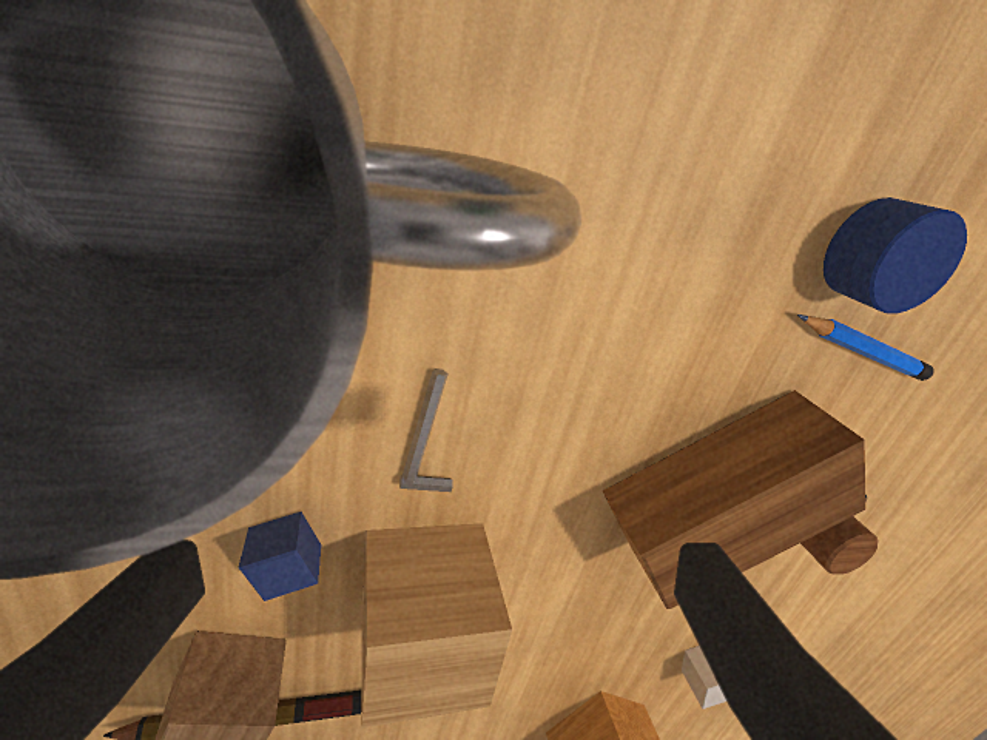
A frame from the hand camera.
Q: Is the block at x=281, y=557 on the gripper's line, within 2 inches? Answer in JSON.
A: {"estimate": false}
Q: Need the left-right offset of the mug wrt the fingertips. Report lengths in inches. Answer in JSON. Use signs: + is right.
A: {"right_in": -2.6}
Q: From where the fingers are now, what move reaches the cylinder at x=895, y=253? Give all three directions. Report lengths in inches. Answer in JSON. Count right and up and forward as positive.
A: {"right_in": 5.5, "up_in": 2.1, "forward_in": 3.2}
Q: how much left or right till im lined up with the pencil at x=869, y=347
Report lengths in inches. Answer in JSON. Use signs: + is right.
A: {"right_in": 6.3}
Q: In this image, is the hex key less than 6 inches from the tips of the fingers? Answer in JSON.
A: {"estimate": true}
